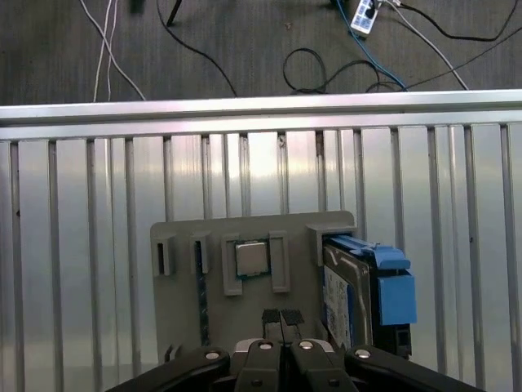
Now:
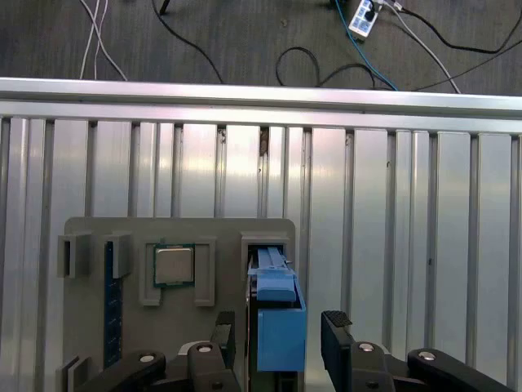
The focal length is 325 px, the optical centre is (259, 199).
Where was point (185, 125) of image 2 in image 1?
[249, 134]
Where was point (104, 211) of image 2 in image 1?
[183, 216]
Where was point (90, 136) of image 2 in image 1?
[164, 150]
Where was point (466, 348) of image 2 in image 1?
[510, 316]
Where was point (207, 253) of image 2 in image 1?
[281, 245]
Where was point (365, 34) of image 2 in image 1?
[367, 31]
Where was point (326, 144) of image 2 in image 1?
[374, 143]
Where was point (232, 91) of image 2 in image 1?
[289, 101]
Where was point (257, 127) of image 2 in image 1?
[312, 132]
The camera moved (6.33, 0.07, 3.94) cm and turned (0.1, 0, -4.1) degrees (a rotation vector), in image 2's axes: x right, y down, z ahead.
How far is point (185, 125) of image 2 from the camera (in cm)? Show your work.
In image 1: (249, 134)
Lens distortion: small
Without the rotation = (249, 134) rotated by (-0.1, 0, 4.1) degrees = (254, 134)
Disparity in x = 254 − 185 = 69 px
Pixels from centre = 254 − 259 = -5 px
Depth = (focal length × move right − pixels from centre × move ahead) ÷ disparity = (325 × 6.33 − (-5) × 3.94) ÷ 69 = (2057.25 − (-19.7)) ÷ 69 = 2076.95 ÷ 69 = 30.1 cm
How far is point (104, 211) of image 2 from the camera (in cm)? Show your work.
In image 1: (183, 216)
Lens distortion: small
Without the rotation = (183, 216) rotated by (-0.1, 0, 4.1) degrees = (182, 211)
Disparity in x = 182 − 104 = 78 px
Pixels from centre = 182 − 259 = -77 px
Depth = (focal length × move right − pixels from centre × move ahead) ÷ disparity = (325 × 6.33 − (-77) × 3.94) ÷ 78 = (2057.25 − (-303.38)) ÷ 78 = 2360.63 ÷ 78 = 30.3 cm
